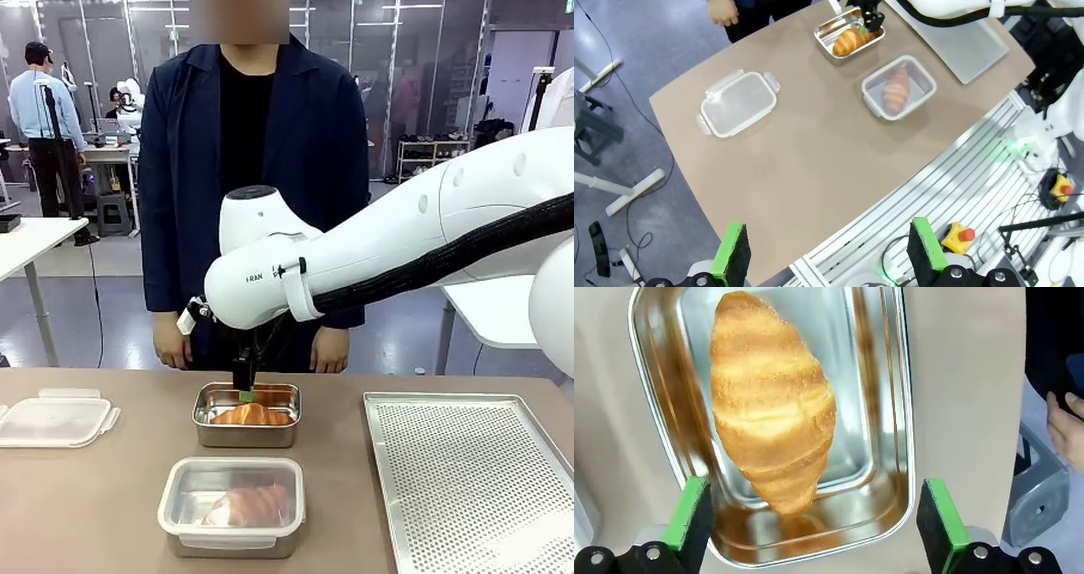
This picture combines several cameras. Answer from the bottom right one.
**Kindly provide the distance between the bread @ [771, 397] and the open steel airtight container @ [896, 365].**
6.6 centimetres

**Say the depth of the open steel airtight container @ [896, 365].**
18.7 centimetres

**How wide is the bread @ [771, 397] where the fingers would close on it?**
6.8 centimetres

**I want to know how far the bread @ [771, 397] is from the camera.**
18.5 centimetres

